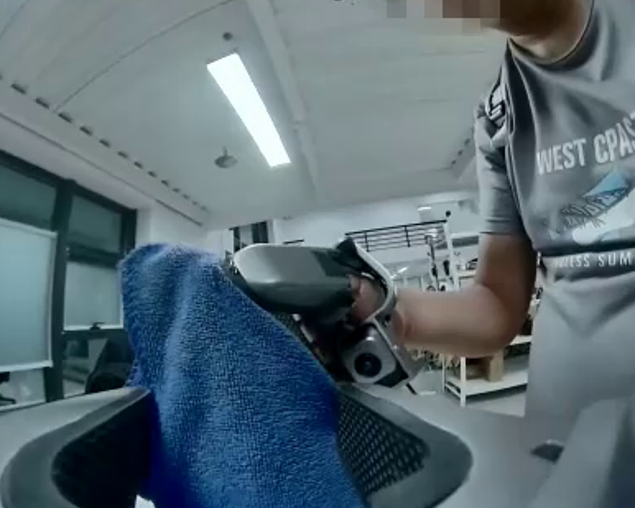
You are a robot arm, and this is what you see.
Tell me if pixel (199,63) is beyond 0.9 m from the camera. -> Yep
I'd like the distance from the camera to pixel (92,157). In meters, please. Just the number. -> 1.68
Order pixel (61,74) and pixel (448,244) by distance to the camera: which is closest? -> pixel (61,74)
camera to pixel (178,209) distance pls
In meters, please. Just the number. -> 3.11
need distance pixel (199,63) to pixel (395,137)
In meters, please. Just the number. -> 2.13
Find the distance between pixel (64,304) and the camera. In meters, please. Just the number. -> 1.53
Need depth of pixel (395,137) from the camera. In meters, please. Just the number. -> 2.73
